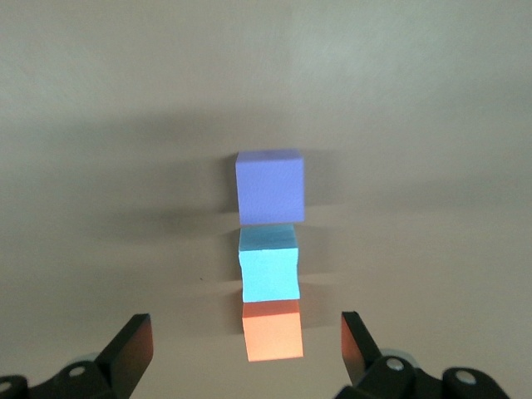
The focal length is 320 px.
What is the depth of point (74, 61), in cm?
30.8
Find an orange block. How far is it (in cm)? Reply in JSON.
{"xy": [272, 323], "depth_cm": 34.3}
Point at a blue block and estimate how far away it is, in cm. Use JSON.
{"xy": [268, 251], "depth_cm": 31.0}
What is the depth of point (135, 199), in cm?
35.7
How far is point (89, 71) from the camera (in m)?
0.311
